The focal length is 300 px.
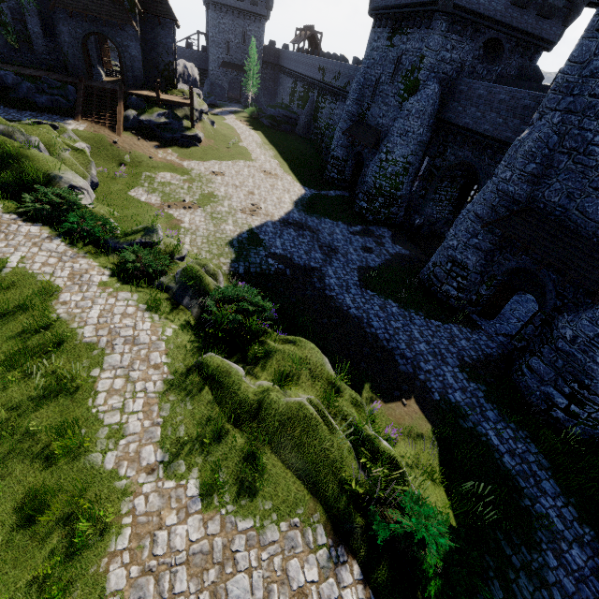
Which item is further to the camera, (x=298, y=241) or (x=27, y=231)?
(x=298, y=241)

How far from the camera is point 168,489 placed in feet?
20.8

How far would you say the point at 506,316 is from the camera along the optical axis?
1884cm

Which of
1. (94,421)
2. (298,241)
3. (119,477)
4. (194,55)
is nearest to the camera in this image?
(119,477)

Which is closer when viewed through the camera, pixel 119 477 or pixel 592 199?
pixel 119 477

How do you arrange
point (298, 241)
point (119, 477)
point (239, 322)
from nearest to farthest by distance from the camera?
1. point (119, 477)
2. point (239, 322)
3. point (298, 241)

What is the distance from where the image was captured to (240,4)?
52406mm

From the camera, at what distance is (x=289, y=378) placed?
862cm

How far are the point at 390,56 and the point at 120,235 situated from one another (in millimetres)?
25371

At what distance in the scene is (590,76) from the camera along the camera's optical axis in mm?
12406

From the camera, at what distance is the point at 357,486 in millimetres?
6691

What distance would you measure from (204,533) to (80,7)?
37828mm

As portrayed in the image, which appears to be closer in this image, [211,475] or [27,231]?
[211,475]

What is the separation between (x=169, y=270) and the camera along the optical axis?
12.0 metres

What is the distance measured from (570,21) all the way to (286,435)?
32.8 meters

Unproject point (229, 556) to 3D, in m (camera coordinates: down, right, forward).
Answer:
(4.97, -1.35, 5.80)

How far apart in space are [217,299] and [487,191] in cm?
1521

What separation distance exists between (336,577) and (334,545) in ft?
1.63

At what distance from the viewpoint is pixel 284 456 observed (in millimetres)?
7293

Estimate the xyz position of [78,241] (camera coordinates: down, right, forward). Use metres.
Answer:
(-2.32, -8.93, 12.08)

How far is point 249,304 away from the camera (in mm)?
10562

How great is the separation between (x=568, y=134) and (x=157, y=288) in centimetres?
1867

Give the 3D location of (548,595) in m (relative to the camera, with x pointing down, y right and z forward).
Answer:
(7.96, 6.70, 8.05)
